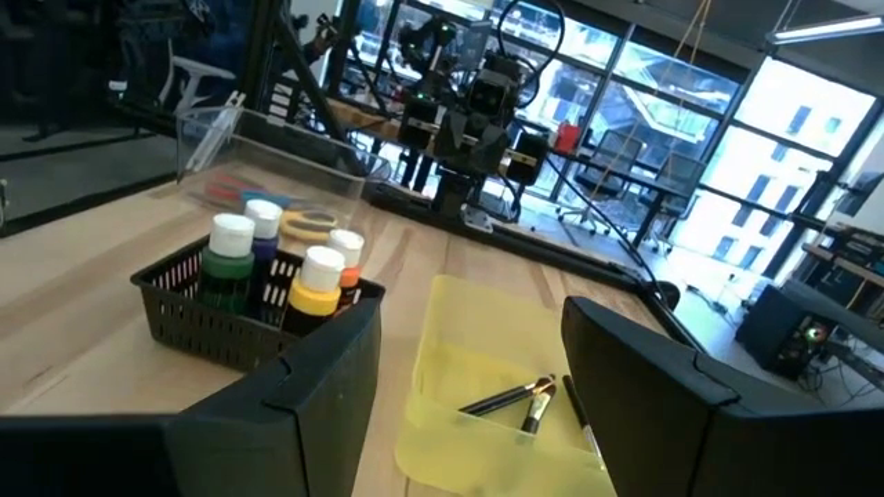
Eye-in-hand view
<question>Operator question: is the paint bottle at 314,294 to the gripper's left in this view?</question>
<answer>Yes</answer>
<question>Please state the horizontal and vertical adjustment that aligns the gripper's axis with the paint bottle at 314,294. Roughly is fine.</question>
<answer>Left 9 centimeters and down 8 centimeters</answer>
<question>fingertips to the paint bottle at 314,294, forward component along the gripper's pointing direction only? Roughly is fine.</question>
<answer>17 centimeters</answer>
